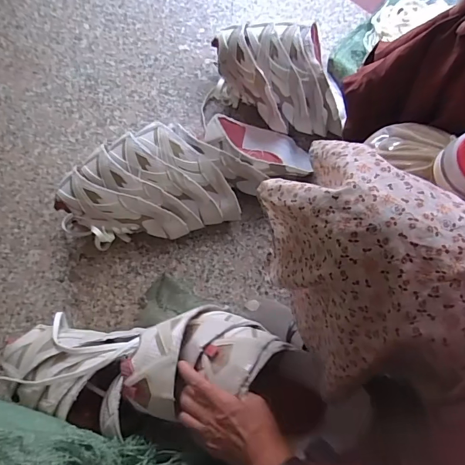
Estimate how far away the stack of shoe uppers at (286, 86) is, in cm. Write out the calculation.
Edge pixels: (215, 35), (340, 136)
True size ~ 31.0 cm
Size in pixels = sqrt((340 - 215)**2 + (136 - 35)**2) = 161 px
Focal length ~ 390 px
Depth = focal length * true size / size in pixels = 390 * 31.0 / 161 = 75.1 cm
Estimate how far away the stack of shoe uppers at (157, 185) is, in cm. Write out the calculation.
Edge pixels: (62, 226), (224, 177)
True size ~ 30.3 cm
Size in pixels = sqrt((224 - 62)**2 + (226 - 177)**2) = 169 px
Depth = focal length * true size / size in pixels = 390 * 30.3 / 169 = 69.9 cm
